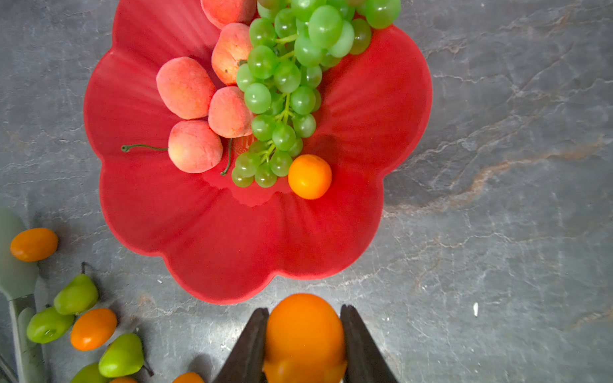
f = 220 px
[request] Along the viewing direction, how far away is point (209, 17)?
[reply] 6.9 inches
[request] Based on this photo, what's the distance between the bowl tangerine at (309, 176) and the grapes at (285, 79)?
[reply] 2.5 inches
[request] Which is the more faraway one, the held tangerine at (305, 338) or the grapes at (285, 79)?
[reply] the grapes
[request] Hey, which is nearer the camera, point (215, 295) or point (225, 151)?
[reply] point (215, 295)
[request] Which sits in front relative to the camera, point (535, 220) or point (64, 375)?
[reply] point (535, 220)
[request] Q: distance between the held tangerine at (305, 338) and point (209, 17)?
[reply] 8.5 inches
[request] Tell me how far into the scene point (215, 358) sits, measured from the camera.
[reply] 8.1 inches
